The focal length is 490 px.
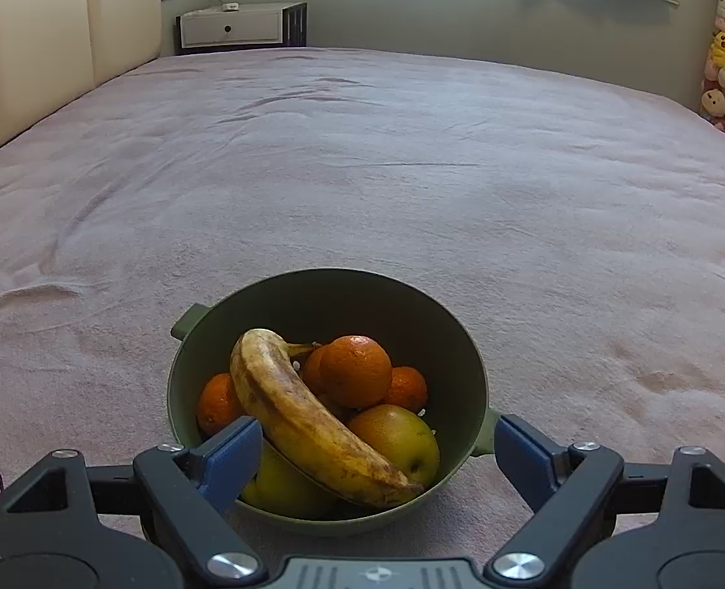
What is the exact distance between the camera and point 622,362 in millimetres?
393

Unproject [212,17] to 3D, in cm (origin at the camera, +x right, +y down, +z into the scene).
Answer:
(-62.2, -114.4, 171.7)

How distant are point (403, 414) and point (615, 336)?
0.826 feet

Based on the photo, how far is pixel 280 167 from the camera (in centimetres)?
69.9

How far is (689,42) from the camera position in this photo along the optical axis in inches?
71.23

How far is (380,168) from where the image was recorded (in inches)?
27.47

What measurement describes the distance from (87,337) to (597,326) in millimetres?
482

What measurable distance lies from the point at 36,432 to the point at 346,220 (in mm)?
405

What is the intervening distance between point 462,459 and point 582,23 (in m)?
2.352

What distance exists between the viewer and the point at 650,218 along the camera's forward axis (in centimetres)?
61.8

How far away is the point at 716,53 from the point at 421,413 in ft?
8.231

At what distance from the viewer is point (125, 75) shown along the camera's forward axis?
1.309 m

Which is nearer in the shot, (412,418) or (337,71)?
(412,418)

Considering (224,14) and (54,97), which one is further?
(224,14)

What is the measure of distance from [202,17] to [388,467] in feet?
6.705

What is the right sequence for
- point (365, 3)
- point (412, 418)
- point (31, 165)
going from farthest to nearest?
1. point (365, 3)
2. point (31, 165)
3. point (412, 418)

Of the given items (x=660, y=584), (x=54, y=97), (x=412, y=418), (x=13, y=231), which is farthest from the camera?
(x=54, y=97)

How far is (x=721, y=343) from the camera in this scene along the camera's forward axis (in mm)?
407

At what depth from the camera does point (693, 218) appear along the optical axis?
636mm

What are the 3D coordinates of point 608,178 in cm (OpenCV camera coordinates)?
(40.9, -19.7, 72.7)

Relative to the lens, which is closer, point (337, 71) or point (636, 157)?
point (636, 157)

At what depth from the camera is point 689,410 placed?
344mm

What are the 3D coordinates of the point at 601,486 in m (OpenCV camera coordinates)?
(0.045, 0.036, 0.080)
